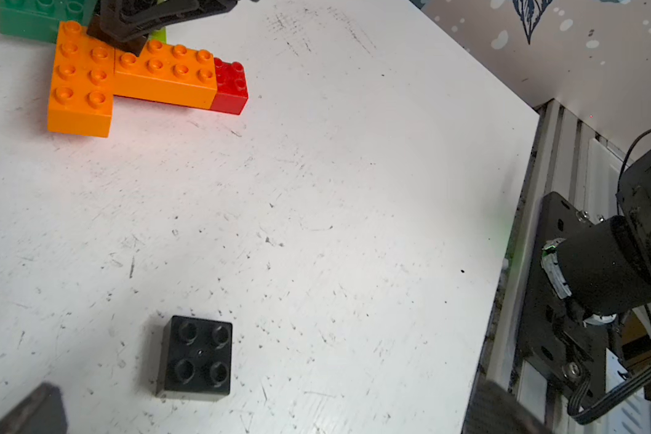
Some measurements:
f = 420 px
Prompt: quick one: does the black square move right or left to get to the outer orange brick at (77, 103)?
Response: left

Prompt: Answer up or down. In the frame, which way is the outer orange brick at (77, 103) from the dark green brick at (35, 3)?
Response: down

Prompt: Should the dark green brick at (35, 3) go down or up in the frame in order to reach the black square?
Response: down

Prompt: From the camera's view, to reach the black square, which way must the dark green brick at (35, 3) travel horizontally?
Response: right

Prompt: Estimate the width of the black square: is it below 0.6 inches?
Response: no

